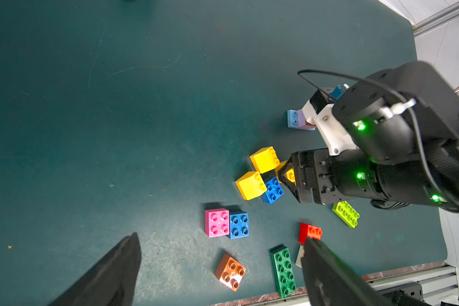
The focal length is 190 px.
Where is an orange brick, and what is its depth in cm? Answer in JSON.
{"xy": [229, 273], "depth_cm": 27.2}
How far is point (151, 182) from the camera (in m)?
0.260
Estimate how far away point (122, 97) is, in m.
0.259
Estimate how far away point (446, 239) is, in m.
0.537
